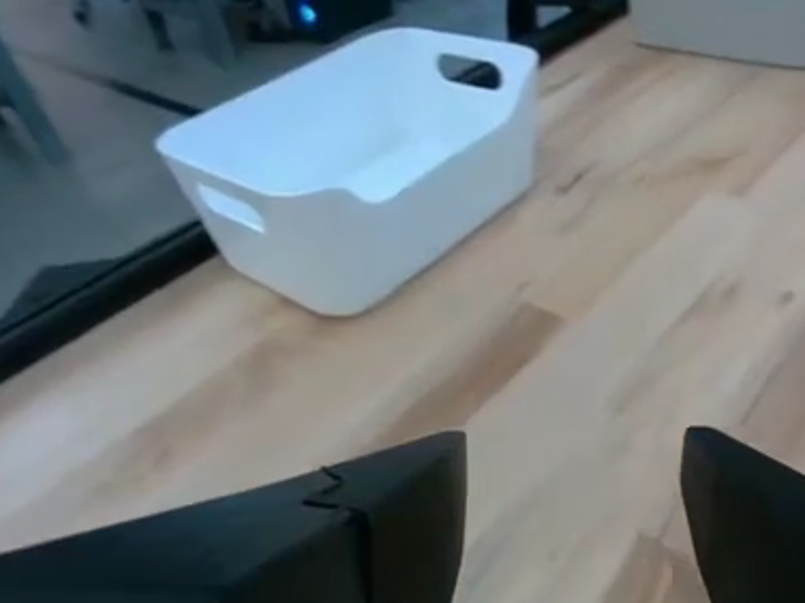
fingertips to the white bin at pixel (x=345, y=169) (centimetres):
42.5
